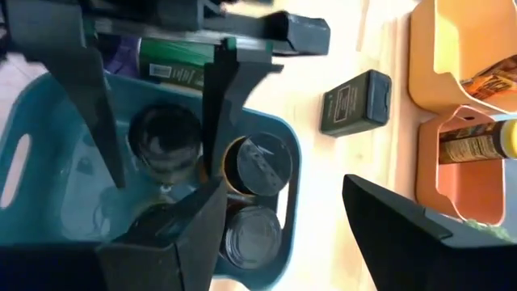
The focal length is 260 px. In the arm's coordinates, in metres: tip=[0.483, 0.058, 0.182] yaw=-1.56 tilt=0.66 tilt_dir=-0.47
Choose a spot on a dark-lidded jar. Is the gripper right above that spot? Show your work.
Dark-lidded jar: pixel (166, 141)
Where the gripper would land: (235, 196)
Error right in the image ≈ -0.048 m
Error up in the image ≈ 0.033 m
Image right, in the arm's axes = (cos(yaw), sin(yaw)) = (cos(-1.56), sin(-1.56)) = (0.011, -1.000)
Image up, in the arm's axes = (-sin(yaw), cos(yaw)) = (1.000, 0.011)
Move = error right × image right + error up × image up = -0.048 × (0.011, -1.000) + 0.033 × (1.000, 0.011) = (0.032, 0.048) m
Target = tip + move = (0.483, 0.058) + (0.032, 0.048) = (0.515, 0.106) m
Length of the move = √(0.032² + 0.048²) = 0.058 m
Lined up (within 0.02 m)? 0.058 ≥ 0.02, so no
